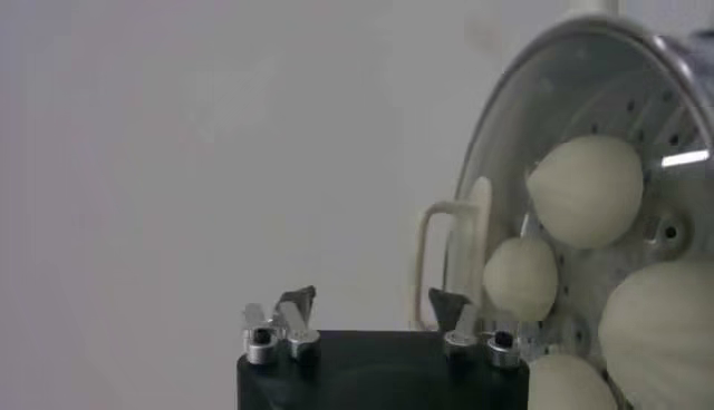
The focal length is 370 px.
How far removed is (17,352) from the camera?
542 mm

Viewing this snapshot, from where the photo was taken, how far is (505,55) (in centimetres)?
54.2

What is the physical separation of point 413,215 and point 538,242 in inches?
9.15

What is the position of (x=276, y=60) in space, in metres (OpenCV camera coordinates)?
(-0.124, -0.218, 0.546)

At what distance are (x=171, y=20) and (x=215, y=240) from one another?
34.2 centimetres

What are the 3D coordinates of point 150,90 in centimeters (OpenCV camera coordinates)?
(-31.8, -17.6, 55.5)

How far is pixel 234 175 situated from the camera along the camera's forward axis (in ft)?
1.80

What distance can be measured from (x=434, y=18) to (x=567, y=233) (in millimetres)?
421

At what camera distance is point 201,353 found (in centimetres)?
53.4

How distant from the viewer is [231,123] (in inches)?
21.67

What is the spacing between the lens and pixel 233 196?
549 millimetres

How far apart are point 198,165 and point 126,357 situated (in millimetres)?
303

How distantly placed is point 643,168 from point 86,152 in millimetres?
684

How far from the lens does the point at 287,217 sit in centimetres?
54.7

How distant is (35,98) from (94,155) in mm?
129

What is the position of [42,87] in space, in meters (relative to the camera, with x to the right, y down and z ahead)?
(-0.487, -0.183, 0.560)

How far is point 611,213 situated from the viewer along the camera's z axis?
23.1 cm

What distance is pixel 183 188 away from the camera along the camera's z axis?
0.55m
